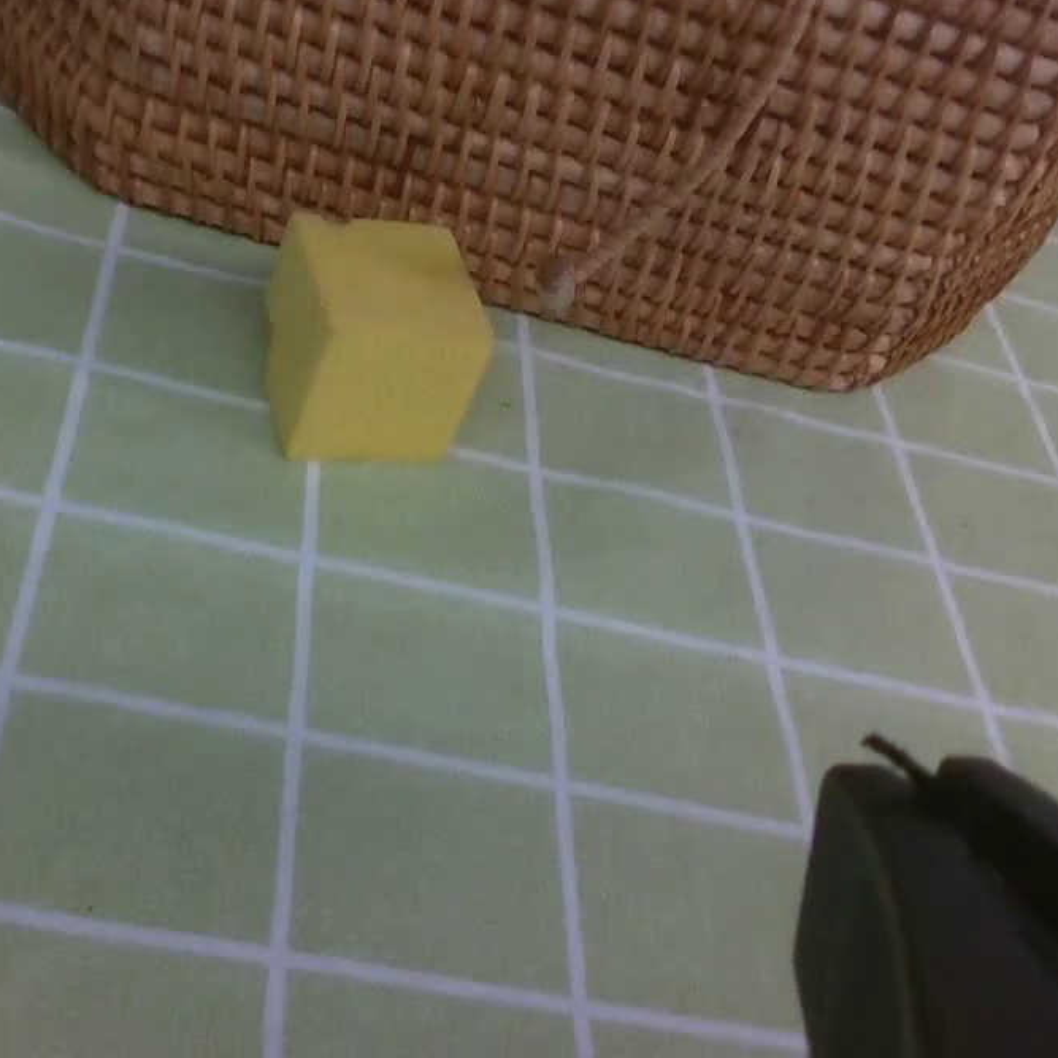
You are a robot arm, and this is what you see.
[request] To grasp the yellow cube, what opening width is needed?
[reply] About 4.5 centimetres, judging by the image.
[request] How far back from the lens is the yellow cube?
[reply] Estimated at 26.4 centimetres.
